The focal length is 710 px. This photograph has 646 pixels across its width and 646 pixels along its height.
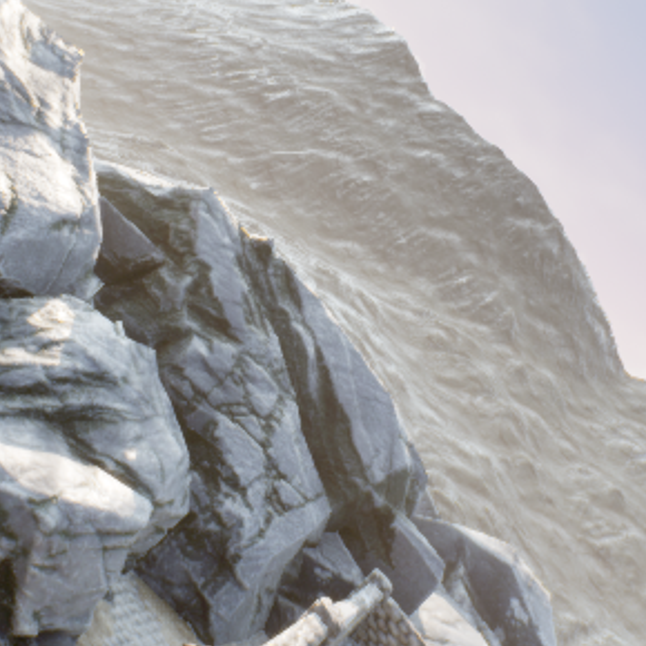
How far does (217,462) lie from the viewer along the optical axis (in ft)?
63.2

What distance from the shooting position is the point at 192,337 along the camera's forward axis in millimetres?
20299

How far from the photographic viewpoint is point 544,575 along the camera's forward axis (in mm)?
54558

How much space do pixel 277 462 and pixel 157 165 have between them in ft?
185

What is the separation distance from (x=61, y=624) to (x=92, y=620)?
2.01 meters

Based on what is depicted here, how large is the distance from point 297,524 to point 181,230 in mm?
9401

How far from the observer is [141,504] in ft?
47.1

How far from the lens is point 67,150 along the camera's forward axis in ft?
58.5

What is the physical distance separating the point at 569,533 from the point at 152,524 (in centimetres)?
5586

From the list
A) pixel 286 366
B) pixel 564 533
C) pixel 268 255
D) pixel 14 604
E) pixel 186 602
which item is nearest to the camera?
pixel 14 604

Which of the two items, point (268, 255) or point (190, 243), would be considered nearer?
point (190, 243)

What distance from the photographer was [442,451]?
55.2 meters

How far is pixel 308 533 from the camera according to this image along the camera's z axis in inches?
795

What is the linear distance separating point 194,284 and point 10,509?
10577mm

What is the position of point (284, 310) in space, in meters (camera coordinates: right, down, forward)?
(-1.30, -0.60, 24.25)

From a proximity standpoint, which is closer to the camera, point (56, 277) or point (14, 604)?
point (14, 604)

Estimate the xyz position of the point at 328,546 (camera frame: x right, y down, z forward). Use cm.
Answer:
(17, 629, 2280)

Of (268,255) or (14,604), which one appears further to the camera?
(268,255)

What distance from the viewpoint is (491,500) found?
180ft

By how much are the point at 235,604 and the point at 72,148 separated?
11.8m

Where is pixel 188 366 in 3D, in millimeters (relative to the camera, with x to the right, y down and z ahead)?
(-3600, 976, 19705)

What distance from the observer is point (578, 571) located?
60.0 meters

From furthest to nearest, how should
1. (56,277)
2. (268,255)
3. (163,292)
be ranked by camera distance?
(268,255) → (163,292) → (56,277)
